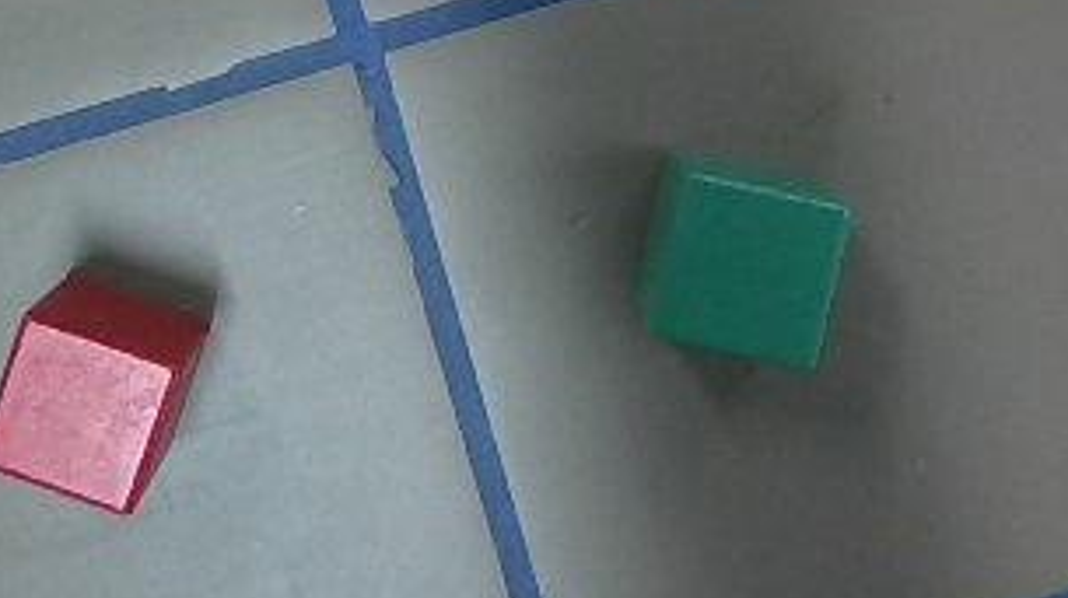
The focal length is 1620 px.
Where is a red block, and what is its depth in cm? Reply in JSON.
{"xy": [99, 365], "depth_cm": 46.6}
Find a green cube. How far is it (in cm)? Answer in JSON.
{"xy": [747, 250], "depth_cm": 45.7}
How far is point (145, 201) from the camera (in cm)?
51.5
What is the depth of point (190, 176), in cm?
51.4
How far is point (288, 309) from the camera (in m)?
0.52
